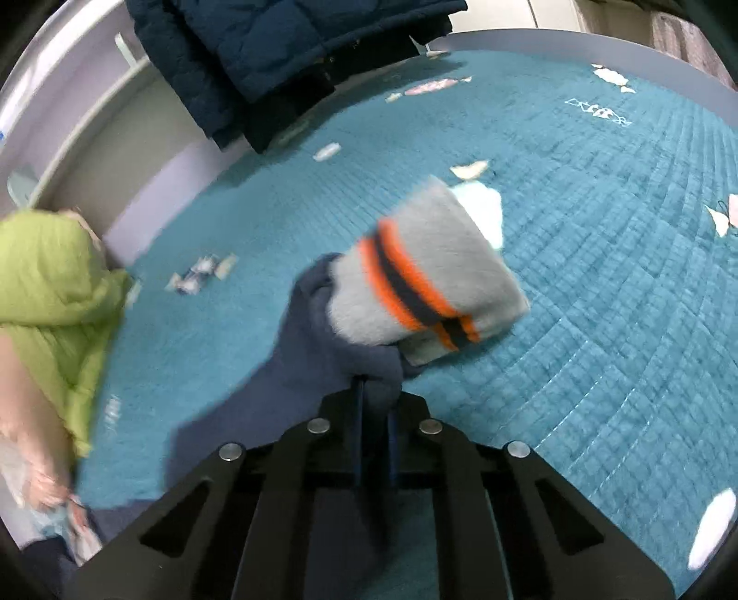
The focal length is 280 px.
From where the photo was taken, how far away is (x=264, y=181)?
444 mm

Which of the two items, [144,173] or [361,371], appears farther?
[144,173]

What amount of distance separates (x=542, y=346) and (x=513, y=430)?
4.4 centimetres

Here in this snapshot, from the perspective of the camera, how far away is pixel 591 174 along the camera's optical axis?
161mm

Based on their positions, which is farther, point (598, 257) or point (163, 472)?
point (163, 472)

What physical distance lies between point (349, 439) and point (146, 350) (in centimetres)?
38.9

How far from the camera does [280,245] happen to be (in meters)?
0.283

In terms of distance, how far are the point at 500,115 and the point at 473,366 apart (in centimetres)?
30.4

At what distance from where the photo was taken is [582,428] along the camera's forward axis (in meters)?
0.091

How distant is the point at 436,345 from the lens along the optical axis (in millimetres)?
123

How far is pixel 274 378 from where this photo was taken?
0.170m

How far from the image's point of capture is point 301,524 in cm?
4.7

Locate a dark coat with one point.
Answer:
[286, 51]

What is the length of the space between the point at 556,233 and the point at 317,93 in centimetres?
55.5

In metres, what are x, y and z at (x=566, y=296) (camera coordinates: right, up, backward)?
(0.108, 0.003, -0.128)

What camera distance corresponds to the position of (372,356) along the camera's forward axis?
0.115 m

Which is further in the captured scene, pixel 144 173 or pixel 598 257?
pixel 144 173

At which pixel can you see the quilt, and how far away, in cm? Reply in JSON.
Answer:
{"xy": [599, 277], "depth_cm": 12.2}

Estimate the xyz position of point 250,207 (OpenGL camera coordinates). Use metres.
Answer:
(-0.181, 0.144, -0.394)
